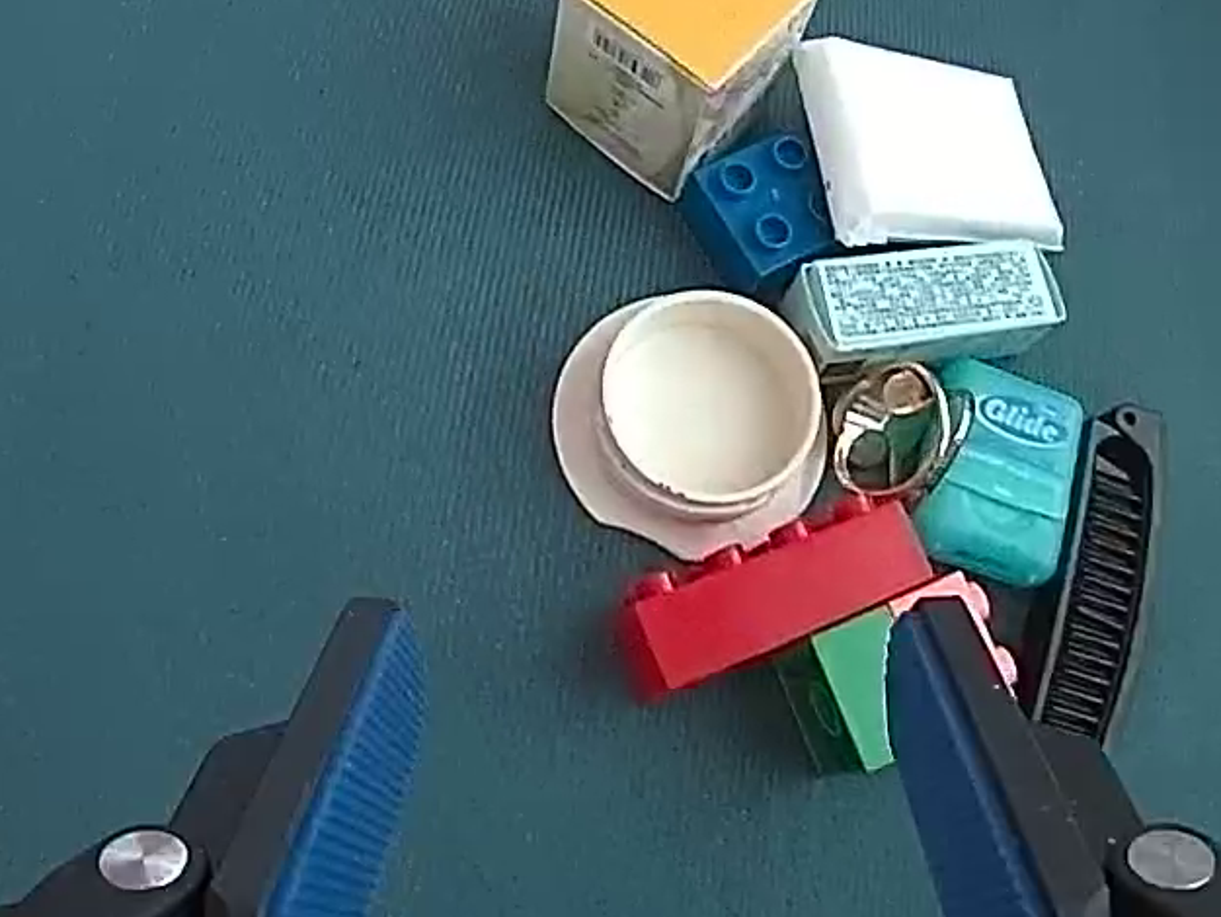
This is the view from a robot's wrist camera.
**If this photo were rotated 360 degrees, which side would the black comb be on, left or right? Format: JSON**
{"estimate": "right"}

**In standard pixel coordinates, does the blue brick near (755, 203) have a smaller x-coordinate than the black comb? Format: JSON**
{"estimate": "yes"}

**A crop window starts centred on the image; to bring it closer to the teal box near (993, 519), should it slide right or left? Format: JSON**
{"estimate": "right"}

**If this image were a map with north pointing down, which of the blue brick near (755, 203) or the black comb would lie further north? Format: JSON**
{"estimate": "the black comb"}

